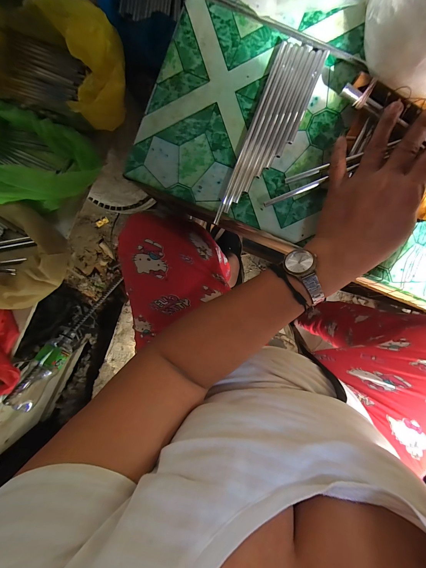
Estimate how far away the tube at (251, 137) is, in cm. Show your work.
Endpoints: (284, 41), (217, 224)
Actual span ≈ 22.0 cm
Span in pixels = √((284 - 217)² + (224 - 41)²) = 195 px
Focal length ≈ 230 px
Distance = focal length · actual span / span in pixels = 230 · 22.0 / 195 = 25.9 cm
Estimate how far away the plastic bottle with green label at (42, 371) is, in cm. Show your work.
Endpoints: (73, 329), (13, 409)
Actual span ≈ 21.6 cm
Span in pixels = √((73 - 13)² + (409 - 329)²) = 100 px
Distance = focal length · actual span / span in pixels = 230 · 21.6 / 100 = 49.7 cm
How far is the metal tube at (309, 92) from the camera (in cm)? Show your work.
Endpoints: (323, 50), (287, 143)
Actual span ≈ 10.9 cm
Span in pixels = √((323 - 287)² + (143 - 50)²) = 100 px
Distance = focal length · actual span / span in pixels = 230 · 10.9 / 100 = 25.1 cm
